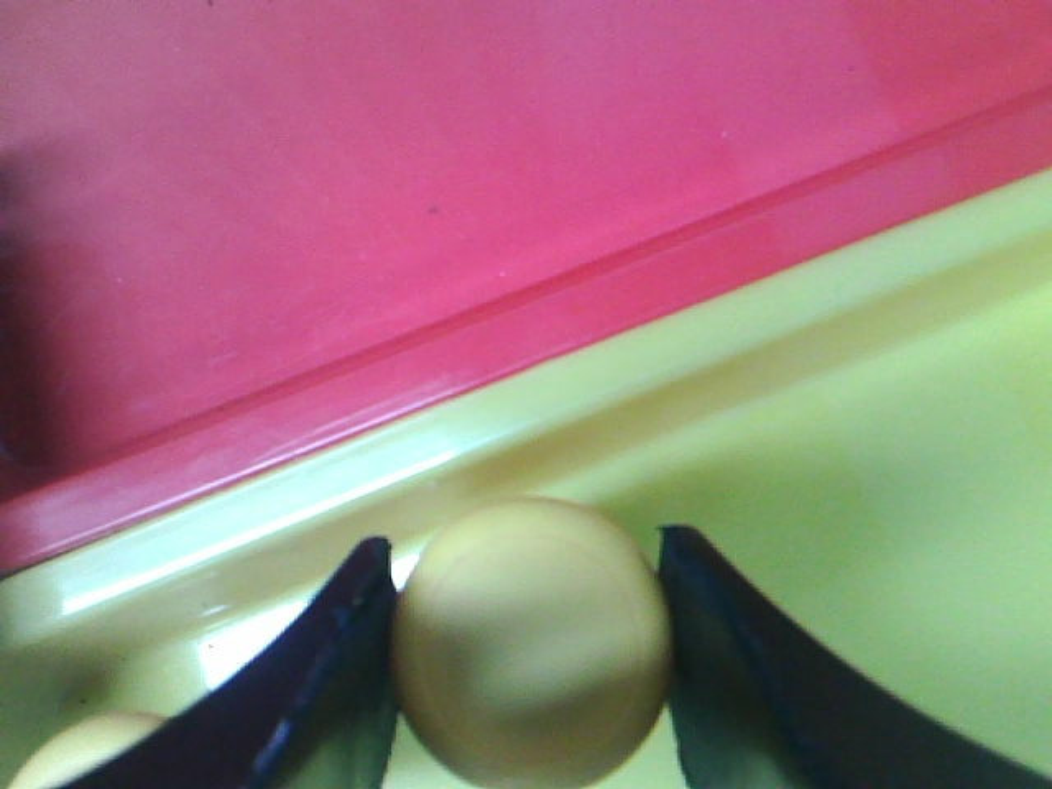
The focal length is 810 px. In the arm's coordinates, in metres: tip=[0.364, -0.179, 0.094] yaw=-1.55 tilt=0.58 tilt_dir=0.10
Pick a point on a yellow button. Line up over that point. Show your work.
Yellow button: pixel (531, 641)
Where the gripper would land: (542, 597)
Gap right in the image ≈ 0.000 m
Gap up in the image ≈ -0.005 m
Image right, in the arm's axes = (cos(yaw), sin(yaw)) = (cos(-1.55), sin(-1.55)) = (0.021, -1.000)
Image up, in the arm's axes = (-sin(yaw), cos(yaw)) = (1.000, 0.021)
Move = gap right × image right + gap up × image up = 0.000 × (0.021, -1.000) + (-0.005) × (1.000, 0.021) = (-0.005, 0.000) m
Target = tip + move = (0.364, -0.179) + (-0.005, 0.000) = (0.359, -0.179) m
Length of the move = √((-0.005)² + 0.000²) = 0.005 m
Lined up to begin with (within 0.02 m)? 0.005 < 0.02, so yes
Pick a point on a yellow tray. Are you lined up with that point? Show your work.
Yellow tray: pixel (857, 444)
Where the gripper would land: (542, 597)
Gap right in the image ≈ 0.072 m
Gap up in the image ≈ 0.031 m
Image right, in the arm's axes = (cos(yaw), sin(yaw)) = (cos(-1.55), sin(-1.55)) = (0.021, -1.000)
Image up, in the arm's axes = (-sin(yaw), cos(yaw)) = (1.000, 0.021)
Move = gap right × image right + gap up × image up = 0.072 × (0.021, -1.000) + 0.031 × (1.000, 0.021) = (0.033, -0.071) m
Target = tip + move = (0.364, -0.179) + (0.033, -0.071) = (0.397, -0.250) m
Length of the move = √(0.033² + (-0.071)²) = 0.078 m
Lined up (within 0.02 m)? 0.078 ≥ 0.02, so no
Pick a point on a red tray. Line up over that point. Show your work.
Red tray: pixel (410, 199)
Where the gripper would land: (542, 597)
Gap right in the image ≈ -0.035 m
Gap up in the image ≈ 0.097 m
Image right, in the arm's axes = (cos(yaw), sin(yaw)) = (cos(-1.55), sin(-1.55)) = (0.021, -1.000)
Image up, in the arm's axes = (-sin(yaw), cos(yaw)) = (1.000, 0.021)
Move = gap right × image right + gap up × image up = -0.035 × (0.021, -1.000) + 0.097 × (1.000, 0.021) = (0.096, 0.037) m
Target = tip + move = (0.364, -0.179) + (0.096, 0.037) = (0.460, -0.142) m
Length of the move = √(0.096² + 0.037²) = 0.103 m
Lined up to begin with (within 0.02 m)? 0.103 ≥ 0.02, so no
